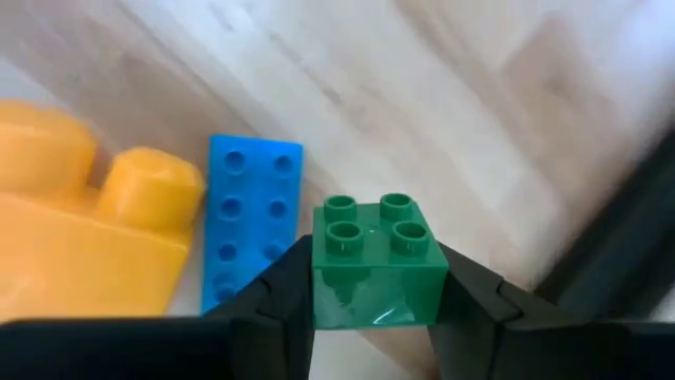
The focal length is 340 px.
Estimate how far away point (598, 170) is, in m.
0.195
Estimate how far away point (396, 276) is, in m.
0.080
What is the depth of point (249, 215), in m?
0.121
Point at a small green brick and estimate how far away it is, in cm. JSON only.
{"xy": [375, 263], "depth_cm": 7.9}
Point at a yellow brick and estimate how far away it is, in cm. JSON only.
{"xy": [91, 238], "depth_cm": 8.9}
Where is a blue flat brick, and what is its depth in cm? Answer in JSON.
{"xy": [248, 215], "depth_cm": 12.1}
